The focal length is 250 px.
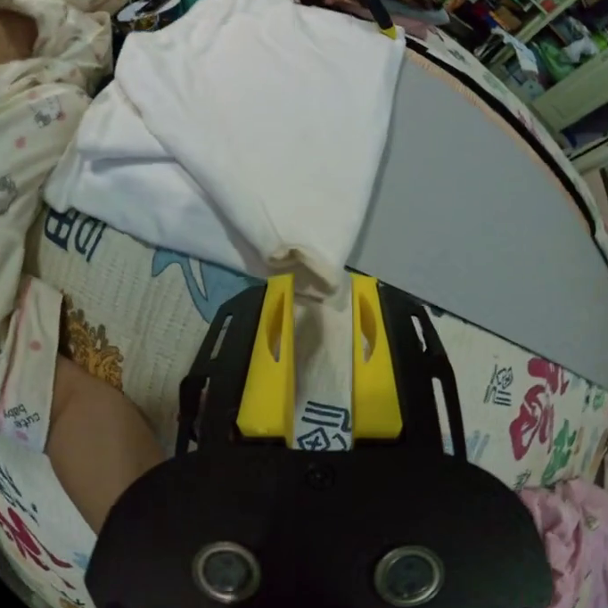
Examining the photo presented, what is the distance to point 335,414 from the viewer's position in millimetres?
299

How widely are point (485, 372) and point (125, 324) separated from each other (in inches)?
21.36

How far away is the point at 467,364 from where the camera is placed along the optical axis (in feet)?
1.17

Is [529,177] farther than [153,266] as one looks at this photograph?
Yes

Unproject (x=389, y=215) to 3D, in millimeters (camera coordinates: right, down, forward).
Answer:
(122, -127, 336)

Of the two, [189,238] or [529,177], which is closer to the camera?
[189,238]

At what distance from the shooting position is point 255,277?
11.34 inches

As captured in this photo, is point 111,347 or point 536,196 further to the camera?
point 536,196

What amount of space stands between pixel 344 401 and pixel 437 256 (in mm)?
252

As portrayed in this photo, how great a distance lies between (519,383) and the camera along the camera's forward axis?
388 mm

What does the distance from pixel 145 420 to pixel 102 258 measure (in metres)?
0.20

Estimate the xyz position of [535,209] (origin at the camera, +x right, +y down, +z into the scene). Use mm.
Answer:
(605, -238, 460)

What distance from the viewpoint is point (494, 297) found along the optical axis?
377 mm

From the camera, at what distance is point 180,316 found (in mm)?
274

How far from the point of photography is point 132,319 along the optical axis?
0.850 feet

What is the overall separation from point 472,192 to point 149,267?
0.55m

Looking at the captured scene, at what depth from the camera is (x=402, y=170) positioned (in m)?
0.35
